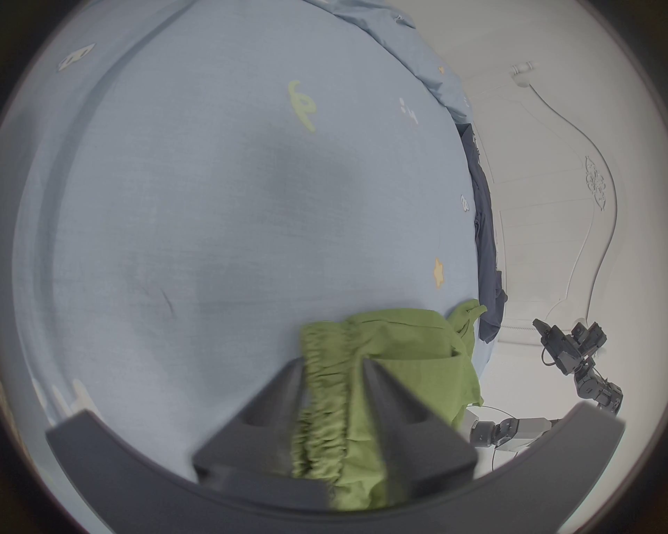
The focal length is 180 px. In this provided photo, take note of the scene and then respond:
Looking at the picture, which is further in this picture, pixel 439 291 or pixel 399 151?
pixel 439 291

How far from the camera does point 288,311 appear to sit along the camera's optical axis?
0.09 meters

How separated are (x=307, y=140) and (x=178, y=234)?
9.6 centimetres

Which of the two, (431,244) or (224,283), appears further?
(431,244)

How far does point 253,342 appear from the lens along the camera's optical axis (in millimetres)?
81

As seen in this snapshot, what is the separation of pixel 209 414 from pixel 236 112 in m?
0.16

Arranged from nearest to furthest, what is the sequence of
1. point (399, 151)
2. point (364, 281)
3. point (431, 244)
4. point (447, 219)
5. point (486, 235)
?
1. point (364, 281)
2. point (399, 151)
3. point (431, 244)
4. point (447, 219)
5. point (486, 235)

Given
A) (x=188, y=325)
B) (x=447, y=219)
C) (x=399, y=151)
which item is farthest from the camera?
(x=447, y=219)

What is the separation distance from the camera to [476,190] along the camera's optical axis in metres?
0.41

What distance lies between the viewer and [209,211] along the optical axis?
7.1 cm

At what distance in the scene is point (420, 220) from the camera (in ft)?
0.61

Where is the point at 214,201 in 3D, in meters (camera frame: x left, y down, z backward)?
(0.056, -0.031, -0.072)

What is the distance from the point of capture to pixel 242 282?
8.0cm

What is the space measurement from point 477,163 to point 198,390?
832 mm

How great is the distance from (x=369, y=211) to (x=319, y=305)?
0.264 ft

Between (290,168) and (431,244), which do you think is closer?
(290,168)

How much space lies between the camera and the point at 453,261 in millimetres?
250

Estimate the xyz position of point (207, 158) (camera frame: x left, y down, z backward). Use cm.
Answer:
(6.2, -5.4, -6.9)

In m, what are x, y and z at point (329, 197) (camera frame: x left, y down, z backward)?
(0.003, -0.045, -0.113)

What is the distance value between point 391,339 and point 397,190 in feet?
0.44

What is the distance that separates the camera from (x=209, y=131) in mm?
68

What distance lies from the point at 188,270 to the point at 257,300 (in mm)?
35

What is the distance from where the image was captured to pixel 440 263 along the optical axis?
0.22m
